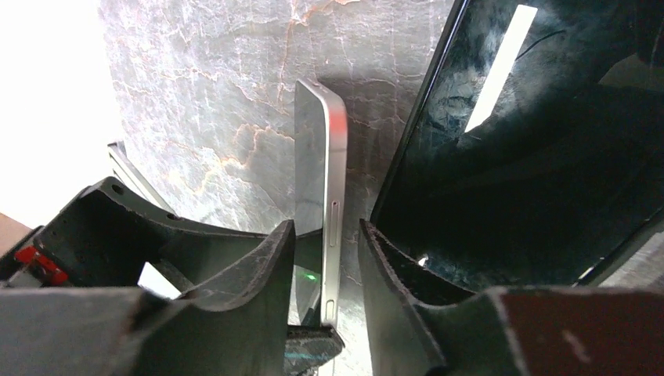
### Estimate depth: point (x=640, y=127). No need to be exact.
8 centimetres, roughly.

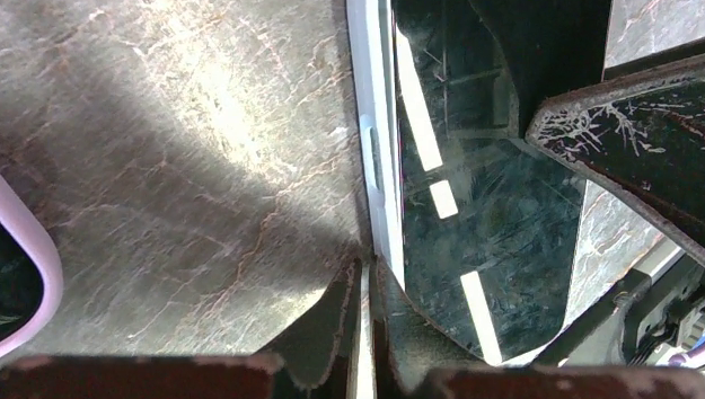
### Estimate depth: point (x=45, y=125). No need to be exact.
10 centimetres, roughly.

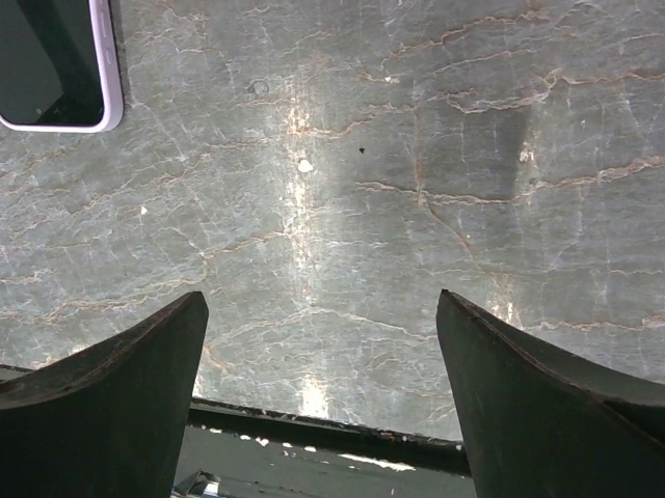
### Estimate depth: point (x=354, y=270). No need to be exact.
23 centimetres, roughly.

